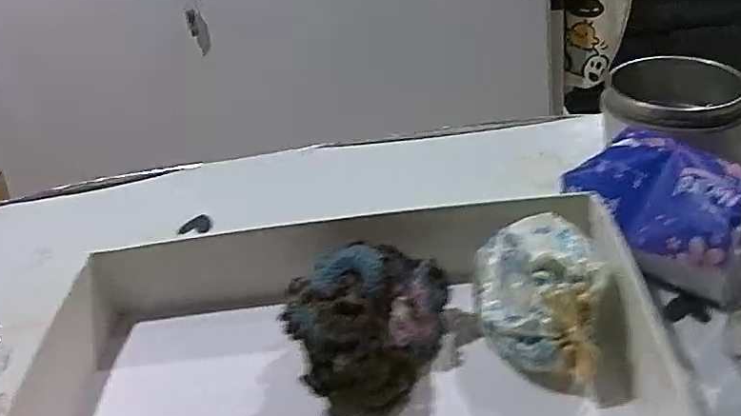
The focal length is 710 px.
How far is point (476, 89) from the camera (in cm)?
121.1
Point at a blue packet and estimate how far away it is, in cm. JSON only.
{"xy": [674, 195], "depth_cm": 39.6}
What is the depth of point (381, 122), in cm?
122.8
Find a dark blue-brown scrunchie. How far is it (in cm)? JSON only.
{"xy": [370, 328], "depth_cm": 33.9}
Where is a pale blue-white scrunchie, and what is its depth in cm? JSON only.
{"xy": [546, 300], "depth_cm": 34.1}
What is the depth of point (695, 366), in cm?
36.7
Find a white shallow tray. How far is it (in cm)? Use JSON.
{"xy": [55, 333], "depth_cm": 35.9}
